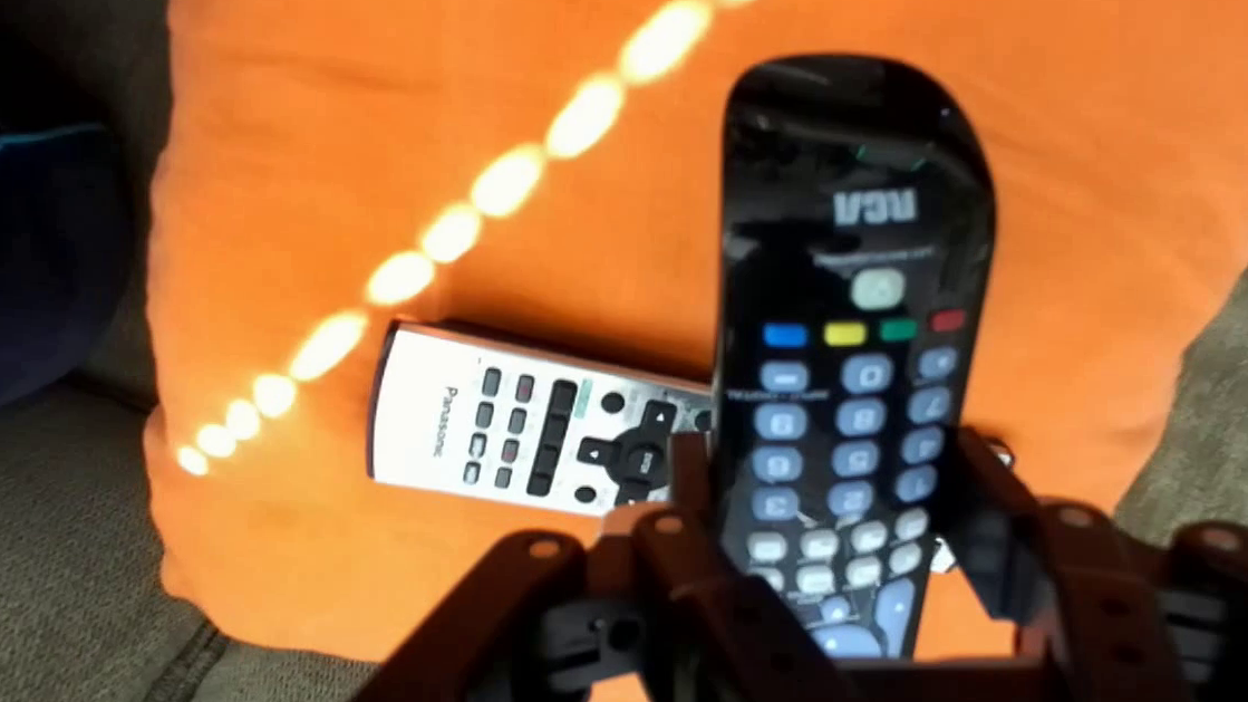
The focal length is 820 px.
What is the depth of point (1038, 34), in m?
0.20
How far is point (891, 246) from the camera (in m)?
0.13
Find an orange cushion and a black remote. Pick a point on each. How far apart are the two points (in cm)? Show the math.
Orange cushion: at (1150, 80), depth ≈ 20.9 cm
Black remote: at (858, 195), depth ≈ 12.9 cm
Offset in the image plane ≈ 10.3 cm
Depth offset = 20.9 − 12.9 = 8.0 cm
Straight-line distance = √(offset in the image plane² + depth offset²) = √(10.3² + 8.0²) = 13.0 cm
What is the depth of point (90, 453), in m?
0.41
